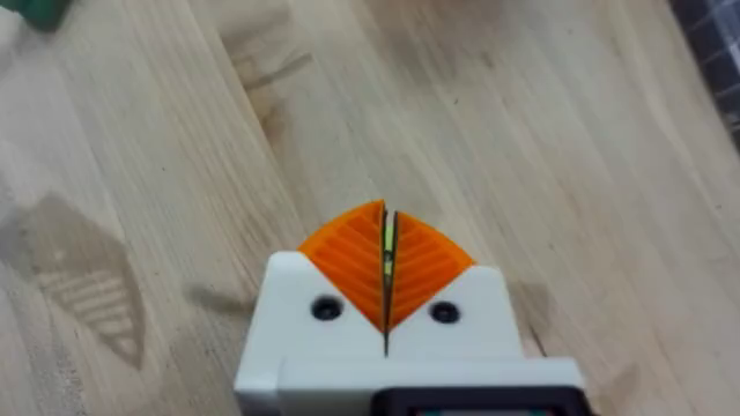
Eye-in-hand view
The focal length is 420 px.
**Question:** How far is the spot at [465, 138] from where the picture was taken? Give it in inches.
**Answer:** 10.2

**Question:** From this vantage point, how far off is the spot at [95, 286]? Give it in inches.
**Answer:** 8.8

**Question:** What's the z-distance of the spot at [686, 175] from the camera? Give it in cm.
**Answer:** 26.7

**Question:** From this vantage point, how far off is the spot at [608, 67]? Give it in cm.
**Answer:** 28.0

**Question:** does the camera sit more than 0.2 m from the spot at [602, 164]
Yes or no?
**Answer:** yes

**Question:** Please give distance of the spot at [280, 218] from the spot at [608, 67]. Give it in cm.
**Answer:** 23.4

